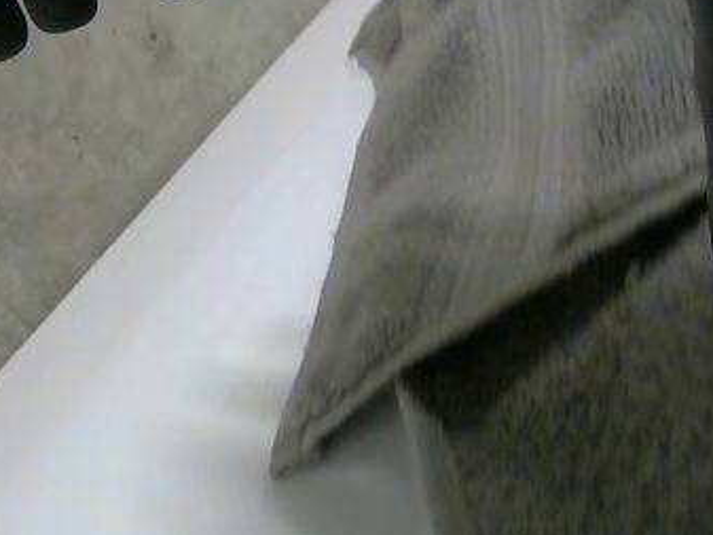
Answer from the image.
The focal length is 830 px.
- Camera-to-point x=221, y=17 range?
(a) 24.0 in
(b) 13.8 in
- a
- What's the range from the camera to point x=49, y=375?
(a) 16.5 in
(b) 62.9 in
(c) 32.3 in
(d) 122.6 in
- a
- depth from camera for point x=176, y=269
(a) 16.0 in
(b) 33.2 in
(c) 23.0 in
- a
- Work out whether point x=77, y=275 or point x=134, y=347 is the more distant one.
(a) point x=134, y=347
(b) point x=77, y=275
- b
